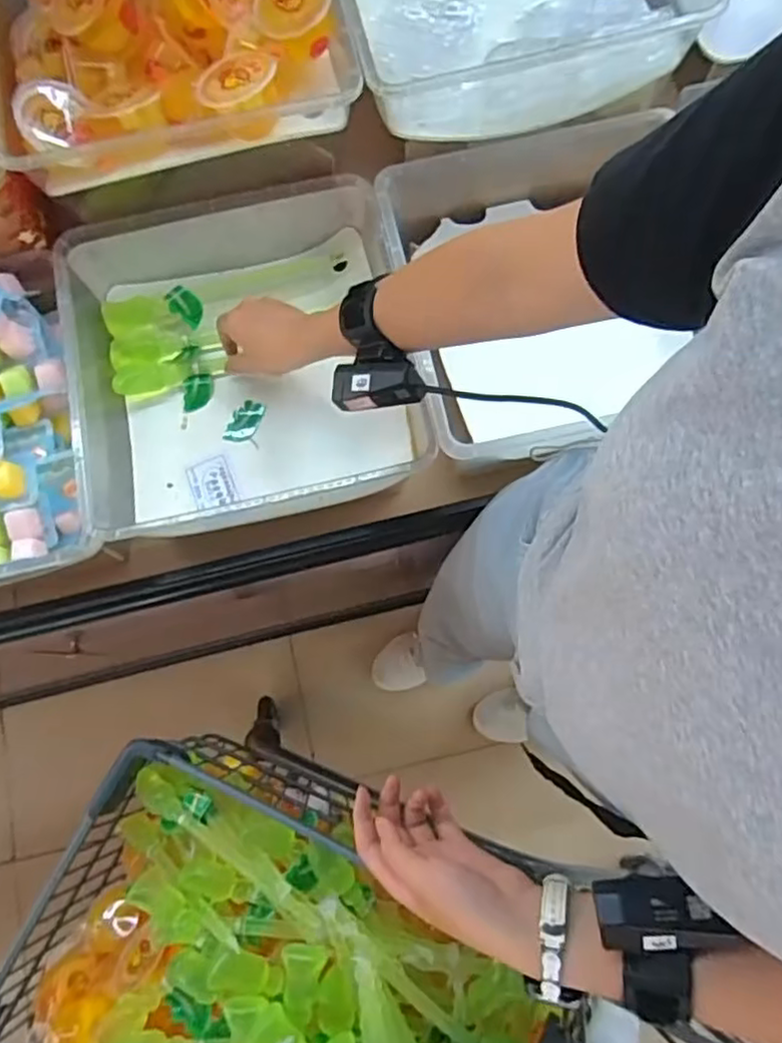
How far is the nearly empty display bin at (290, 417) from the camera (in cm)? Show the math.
Edge pixels: (80, 482), (426, 411)
Actual span ~ 33.2 cm
Span in pixels = sqrt((426 - 80)**2 + (482 - 411)**2) = 353 px
Focal length ~ 660 px
Depth = focal length * actual span / span in pixels = 660 * 33.2 / 353 = 62.1 cm
